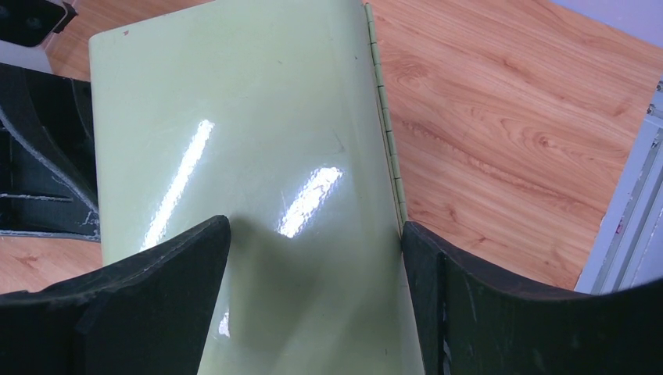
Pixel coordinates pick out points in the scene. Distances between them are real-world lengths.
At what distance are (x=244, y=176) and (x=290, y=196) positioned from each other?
0.94 inches

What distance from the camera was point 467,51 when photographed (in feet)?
1.186

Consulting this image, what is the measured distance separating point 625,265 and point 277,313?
0.402m

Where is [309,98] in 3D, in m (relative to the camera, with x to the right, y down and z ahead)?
(-0.009, -0.040, 0.155)

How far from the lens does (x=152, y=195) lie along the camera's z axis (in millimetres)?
164

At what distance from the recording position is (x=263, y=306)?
0.152 m

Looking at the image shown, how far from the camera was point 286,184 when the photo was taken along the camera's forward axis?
15.4 centimetres

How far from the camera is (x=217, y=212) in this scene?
0.157m

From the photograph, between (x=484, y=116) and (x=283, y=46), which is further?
(x=484, y=116)

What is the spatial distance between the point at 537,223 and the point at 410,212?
5.08 inches

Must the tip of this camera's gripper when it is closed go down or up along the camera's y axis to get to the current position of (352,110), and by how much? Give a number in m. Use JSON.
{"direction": "up", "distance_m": 0.052}

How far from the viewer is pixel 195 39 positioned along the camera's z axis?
166mm

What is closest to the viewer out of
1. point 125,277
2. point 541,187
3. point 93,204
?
point 125,277

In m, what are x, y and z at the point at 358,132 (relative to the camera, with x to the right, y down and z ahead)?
(0.014, -0.024, 0.152)

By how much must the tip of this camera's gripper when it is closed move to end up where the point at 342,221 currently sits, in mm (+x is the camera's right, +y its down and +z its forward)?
(12, -2, 0)

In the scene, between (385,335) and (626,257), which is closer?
(385,335)

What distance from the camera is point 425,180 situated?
344 mm

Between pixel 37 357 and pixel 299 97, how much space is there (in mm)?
127

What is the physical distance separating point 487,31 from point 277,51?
305mm

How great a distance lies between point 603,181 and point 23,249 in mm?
601

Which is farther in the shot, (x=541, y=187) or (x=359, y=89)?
(x=541, y=187)

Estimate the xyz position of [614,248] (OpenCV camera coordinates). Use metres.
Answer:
(0.302, 0.066, 0.349)

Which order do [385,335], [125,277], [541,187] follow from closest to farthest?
[125,277]
[385,335]
[541,187]

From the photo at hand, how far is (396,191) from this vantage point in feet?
0.531

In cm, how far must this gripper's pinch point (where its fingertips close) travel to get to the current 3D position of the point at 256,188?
3.2

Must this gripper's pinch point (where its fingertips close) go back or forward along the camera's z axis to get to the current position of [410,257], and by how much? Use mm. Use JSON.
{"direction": "back", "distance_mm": 18}

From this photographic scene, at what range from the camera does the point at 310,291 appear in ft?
0.491
